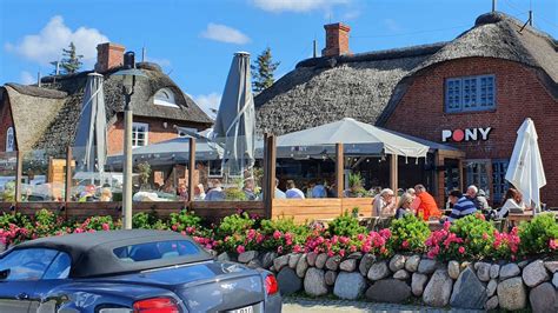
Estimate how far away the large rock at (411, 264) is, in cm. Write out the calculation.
Edges: (415, 254), (409, 271)
Real size ~ 24.0 cm
Size in the image = sqrt((415 - 409)**2 + (271 - 254)**2) = 18 px
Focal length ~ 640 px
Depth = focal length * real size / size in the image = 640 * 24.0 / 18 = 853.3 cm
